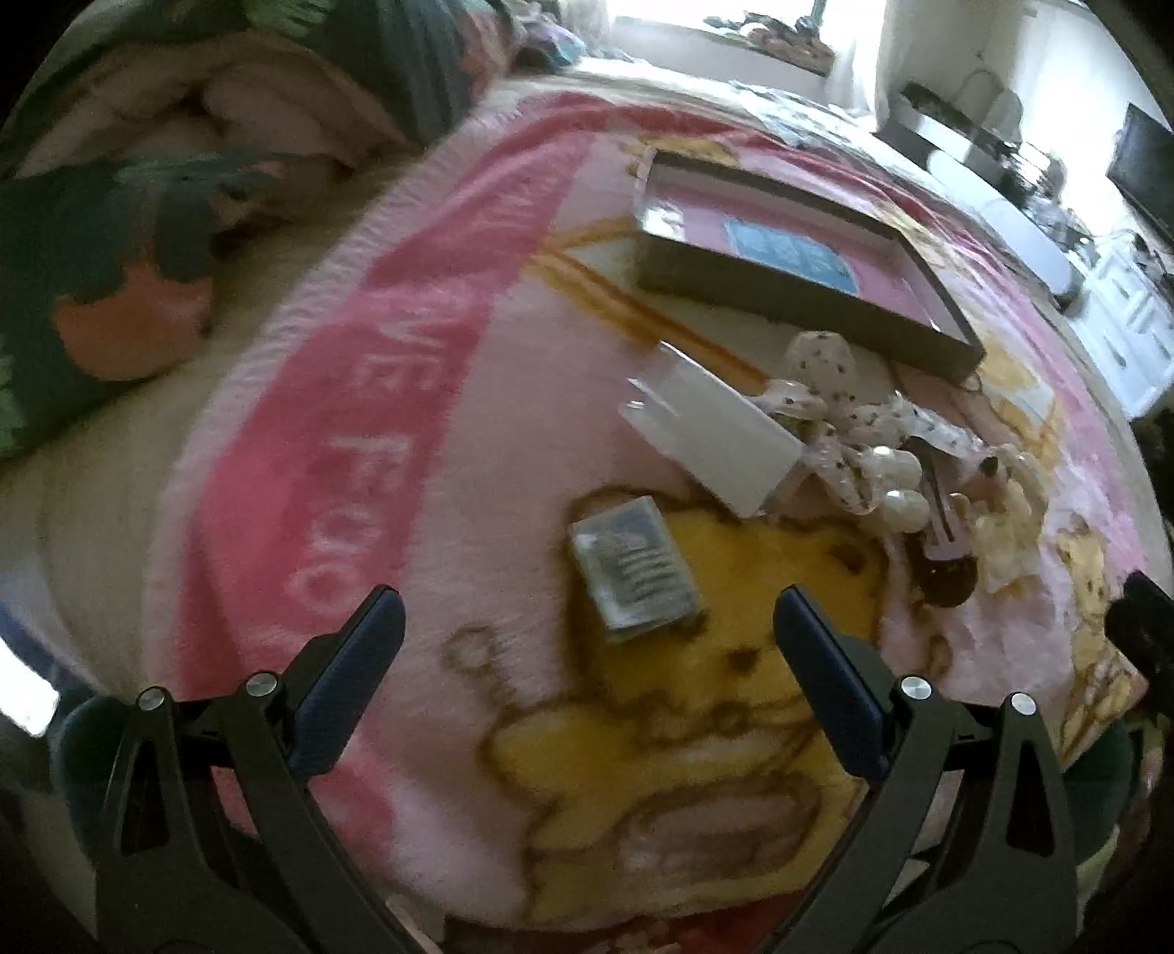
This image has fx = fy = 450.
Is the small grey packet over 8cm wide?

no

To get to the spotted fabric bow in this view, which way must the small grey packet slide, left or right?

right

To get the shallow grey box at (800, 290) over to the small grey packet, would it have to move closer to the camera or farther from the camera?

closer

